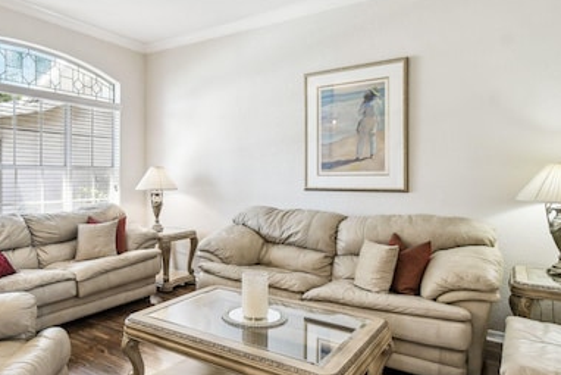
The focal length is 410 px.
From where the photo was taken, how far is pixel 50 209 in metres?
4.27

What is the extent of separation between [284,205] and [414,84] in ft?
5.46

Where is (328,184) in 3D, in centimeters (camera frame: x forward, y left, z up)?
(408, -43, 3)

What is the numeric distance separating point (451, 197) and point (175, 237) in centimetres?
267

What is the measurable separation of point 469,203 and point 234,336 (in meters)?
2.36

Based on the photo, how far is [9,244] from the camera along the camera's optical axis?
11.0 feet

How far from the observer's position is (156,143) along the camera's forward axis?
518 cm

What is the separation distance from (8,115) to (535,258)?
15.7ft

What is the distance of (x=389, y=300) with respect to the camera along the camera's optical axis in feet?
9.17

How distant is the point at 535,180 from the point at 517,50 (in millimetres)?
1061

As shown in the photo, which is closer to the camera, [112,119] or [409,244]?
[409,244]

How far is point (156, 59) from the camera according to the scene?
202 inches

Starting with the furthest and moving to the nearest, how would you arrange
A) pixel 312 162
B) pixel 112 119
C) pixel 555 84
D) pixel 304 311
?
pixel 112 119, pixel 312 162, pixel 555 84, pixel 304 311

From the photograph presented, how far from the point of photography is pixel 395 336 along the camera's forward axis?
273cm

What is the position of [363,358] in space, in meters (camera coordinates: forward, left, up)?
(1.95, -0.37, -0.78)

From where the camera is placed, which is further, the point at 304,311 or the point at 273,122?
the point at 273,122

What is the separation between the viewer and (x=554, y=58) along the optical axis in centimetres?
326

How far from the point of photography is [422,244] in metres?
3.15

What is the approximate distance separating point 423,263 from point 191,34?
11.8ft

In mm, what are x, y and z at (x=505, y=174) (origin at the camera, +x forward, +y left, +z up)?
(3424, -1698, 104)

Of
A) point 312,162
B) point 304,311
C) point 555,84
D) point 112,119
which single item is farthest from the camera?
point 112,119

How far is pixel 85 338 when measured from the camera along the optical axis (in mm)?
2989
